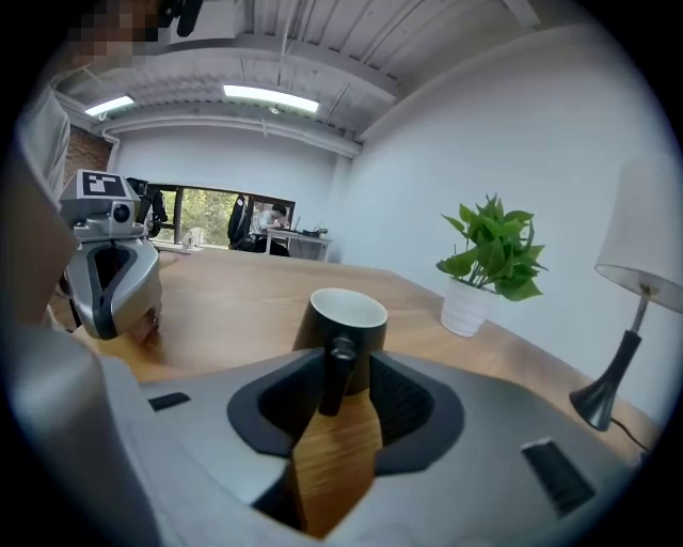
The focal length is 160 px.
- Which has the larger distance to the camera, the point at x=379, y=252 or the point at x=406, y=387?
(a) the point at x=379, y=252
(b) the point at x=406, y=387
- a
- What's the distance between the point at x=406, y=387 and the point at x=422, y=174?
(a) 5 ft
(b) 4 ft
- a
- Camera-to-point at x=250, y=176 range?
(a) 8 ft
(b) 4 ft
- a
